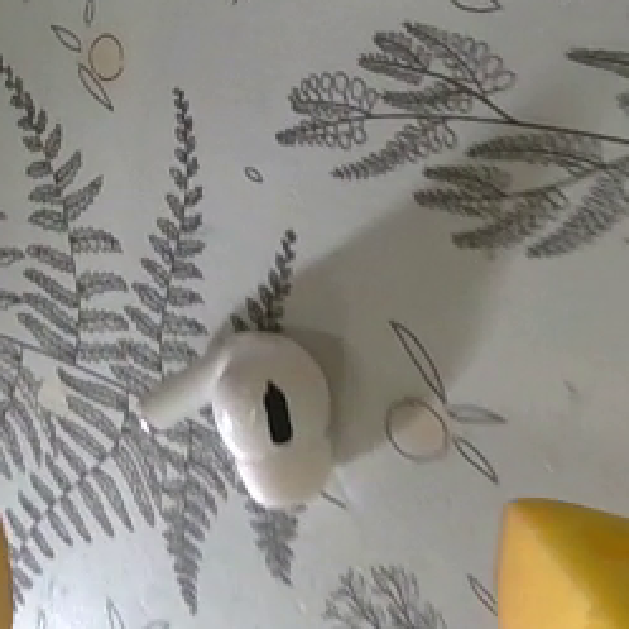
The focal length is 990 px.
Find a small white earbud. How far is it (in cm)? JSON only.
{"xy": [261, 380], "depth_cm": 12.3}
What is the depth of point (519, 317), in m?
0.117
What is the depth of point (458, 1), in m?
0.120
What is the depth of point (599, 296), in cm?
11.1
